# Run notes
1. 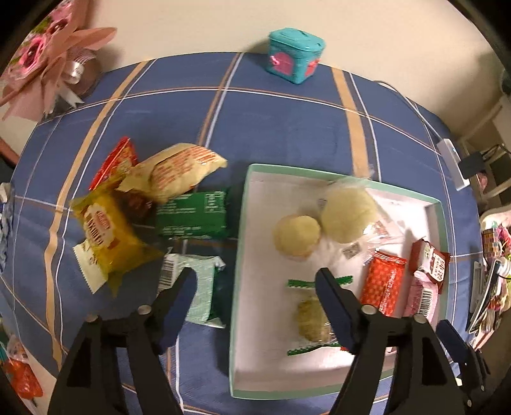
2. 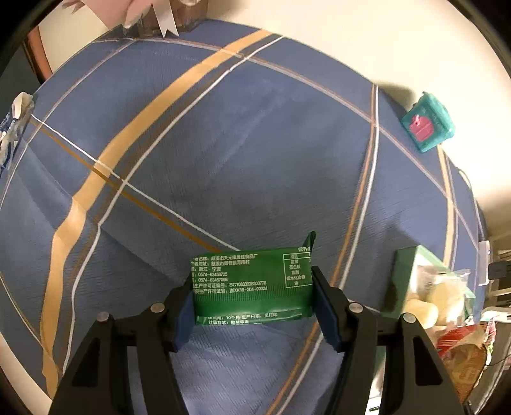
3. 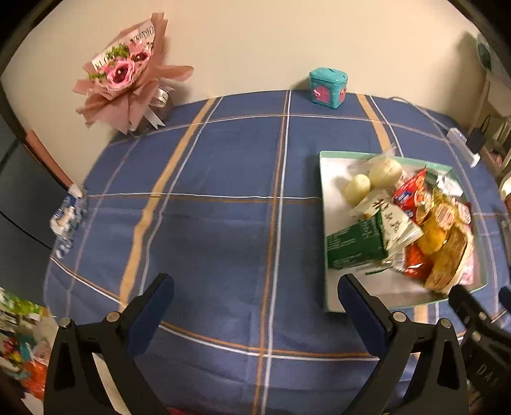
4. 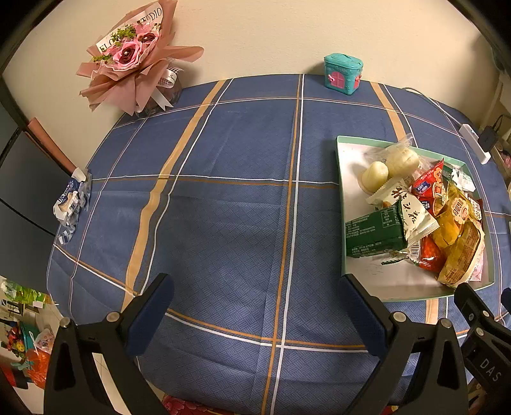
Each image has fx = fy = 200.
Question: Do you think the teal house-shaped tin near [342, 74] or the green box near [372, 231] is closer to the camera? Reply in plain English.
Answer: From the camera's viewpoint, the closer of the teal house-shaped tin near [342, 74] and the green box near [372, 231] is the green box.

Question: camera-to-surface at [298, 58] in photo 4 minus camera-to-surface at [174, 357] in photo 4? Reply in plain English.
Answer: The camera's distance to the surface at [298, 58] in photo 4 is greater than its distance to the surface at [174, 357] in photo 4 by 191 millimetres.

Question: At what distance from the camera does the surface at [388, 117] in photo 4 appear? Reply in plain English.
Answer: Looking through the camera, the surface at [388, 117] in photo 4 is about 296 millimetres away.

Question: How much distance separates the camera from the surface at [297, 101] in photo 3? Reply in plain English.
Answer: The distance from the camera to the surface at [297, 101] in photo 3 is 417 millimetres.

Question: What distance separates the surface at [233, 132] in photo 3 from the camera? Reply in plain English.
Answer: Looking through the camera, the surface at [233, 132] in photo 3 is about 385 millimetres away.

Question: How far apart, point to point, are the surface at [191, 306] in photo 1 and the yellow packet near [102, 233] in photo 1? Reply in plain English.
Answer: From the surface at [191, 306] in photo 1 to the yellow packet near [102, 233] in photo 1 it is 101 millimetres.

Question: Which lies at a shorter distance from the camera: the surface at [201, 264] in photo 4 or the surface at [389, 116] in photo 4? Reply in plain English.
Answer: Of the surface at [201, 264] in photo 4 and the surface at [389, 116] in photo 4, nearest the camera position is the surface at [201, 264] in photo 4.

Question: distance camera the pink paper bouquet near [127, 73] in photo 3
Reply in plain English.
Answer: The distance between the lens and the pink paper bouquet near [127, 73] in photo 3 is 275 millimetres.

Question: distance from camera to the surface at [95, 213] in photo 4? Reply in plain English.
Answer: The surface at [95, 213] in photo 4 appears at a camera distance of 330 millimetres.

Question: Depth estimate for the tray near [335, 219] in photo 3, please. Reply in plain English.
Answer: The depth of the tray near [335, 219] in photo 3 is 249 millimetres.

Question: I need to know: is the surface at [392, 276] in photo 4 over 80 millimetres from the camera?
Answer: Yes

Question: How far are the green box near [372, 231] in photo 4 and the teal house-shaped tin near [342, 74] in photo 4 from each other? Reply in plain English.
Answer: Measured in 3D, the distance from the green box near [372, 231] in photo 4 to the teal house-shaped tin near [342, 74] in photo 4 is 361 millimetres.

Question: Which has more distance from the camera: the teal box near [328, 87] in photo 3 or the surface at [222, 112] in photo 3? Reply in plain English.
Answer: Comparing how far the surface at [222, 112] in photo 3 and the teal box near [328, 87] in photo 3 are from the camera, the farther is the surface at [222, 112] in photo 3.

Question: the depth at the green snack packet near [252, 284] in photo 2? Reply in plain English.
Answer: The estimated depth of the green snack packet near [252, 284] in photo 2 from the camera is 92 millimetres.

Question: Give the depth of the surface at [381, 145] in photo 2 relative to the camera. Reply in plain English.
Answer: The surface at [381, 145] in photo 2 appears at a camera distance of 198 millimetres.

